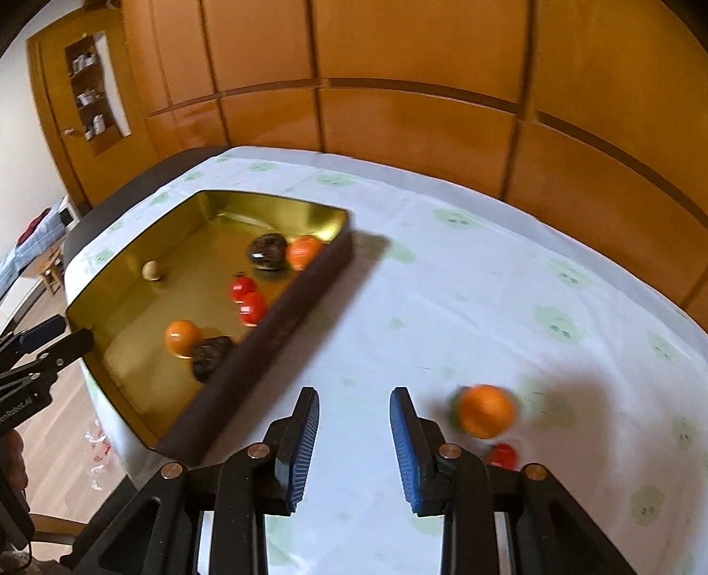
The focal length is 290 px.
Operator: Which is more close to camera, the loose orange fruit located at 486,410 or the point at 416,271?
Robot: the loose orange fruit located at 486,410
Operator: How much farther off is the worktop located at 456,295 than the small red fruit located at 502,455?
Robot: 12.5 centimeters
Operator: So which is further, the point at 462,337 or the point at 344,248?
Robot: the point at 344,248
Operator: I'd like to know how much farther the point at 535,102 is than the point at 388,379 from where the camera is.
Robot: 6.3 centimeters
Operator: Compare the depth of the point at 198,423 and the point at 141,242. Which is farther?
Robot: the point at 141,242
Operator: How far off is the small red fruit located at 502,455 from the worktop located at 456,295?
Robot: 16.4 centimeters
